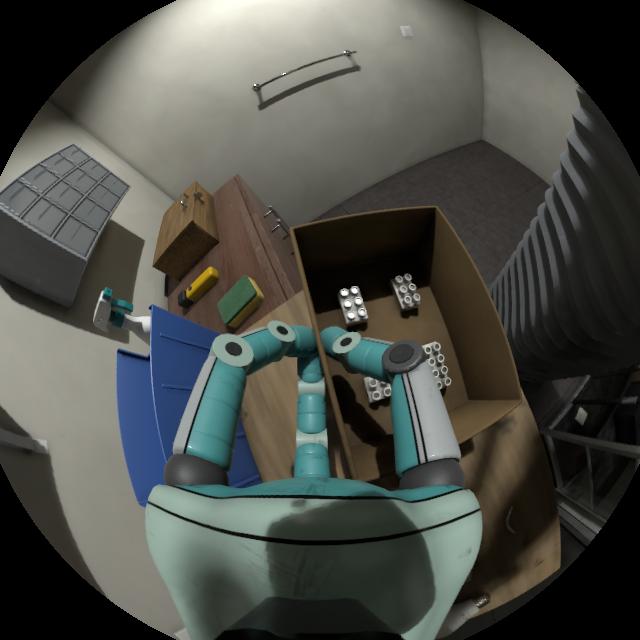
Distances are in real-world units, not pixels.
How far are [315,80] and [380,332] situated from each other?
4.579ft

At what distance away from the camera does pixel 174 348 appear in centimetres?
19.8

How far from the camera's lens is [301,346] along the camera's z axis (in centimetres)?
11.4

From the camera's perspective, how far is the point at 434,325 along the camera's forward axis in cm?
17.3

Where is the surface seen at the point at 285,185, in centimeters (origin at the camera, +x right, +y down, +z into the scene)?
(-22.8, -88.9, 119.0)

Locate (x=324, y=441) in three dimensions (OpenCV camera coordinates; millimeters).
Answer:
(2, 67, 104)

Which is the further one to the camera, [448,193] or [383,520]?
[448,193]

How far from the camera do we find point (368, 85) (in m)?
0.688

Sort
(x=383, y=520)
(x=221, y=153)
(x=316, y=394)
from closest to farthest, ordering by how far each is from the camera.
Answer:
(x=383, y=520) < (x=316, y=394) < (x=221, y=153)

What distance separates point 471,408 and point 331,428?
0.139 metres

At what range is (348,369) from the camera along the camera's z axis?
10.8 centimetres

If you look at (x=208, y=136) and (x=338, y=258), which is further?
(x=208, y=136)

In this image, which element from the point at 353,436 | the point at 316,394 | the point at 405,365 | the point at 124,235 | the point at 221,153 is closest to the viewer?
the point at 405,365

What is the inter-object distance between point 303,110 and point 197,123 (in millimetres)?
587

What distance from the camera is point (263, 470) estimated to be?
0.212 metres

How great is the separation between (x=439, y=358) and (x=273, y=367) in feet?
0.606

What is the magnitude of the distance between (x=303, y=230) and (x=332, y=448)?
207 mm

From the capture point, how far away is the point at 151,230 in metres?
0.637

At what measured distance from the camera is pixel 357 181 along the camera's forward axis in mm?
1366

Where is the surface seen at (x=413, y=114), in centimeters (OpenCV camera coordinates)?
(69.3, -152.2, 91.9)

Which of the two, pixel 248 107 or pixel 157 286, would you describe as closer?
pixel 157 286

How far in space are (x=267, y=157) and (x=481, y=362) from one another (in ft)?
4.517

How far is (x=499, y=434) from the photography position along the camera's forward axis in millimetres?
133
